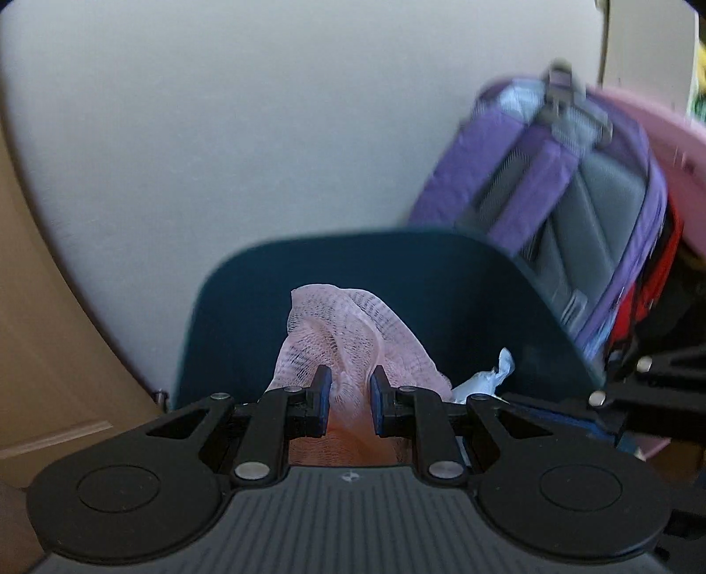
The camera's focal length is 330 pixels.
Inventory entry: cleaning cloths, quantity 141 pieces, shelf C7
### Let me know whether the dark teal bin at (441,283) is farther from the camera than 54 centimetres.
No

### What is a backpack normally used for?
It is used for carrying belongings on a person's back.

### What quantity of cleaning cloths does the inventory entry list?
141 pieces

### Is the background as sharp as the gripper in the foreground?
No, the background looks softer and blurrier than the gripper.

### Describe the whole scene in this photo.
A black gripper holds a crumpled, gauzy pale pink cloth in front of a dark teal bin. Behind the bin is a plain pale wall, with a purple and grey backpack at the right. Part of a light brown wooden panel shows at the left edge.

### What depth would a depth sensor at the camera report for the surface at (499,105)? Roughly is fine. Say it as you would aloud.
Thirty-one centimetres

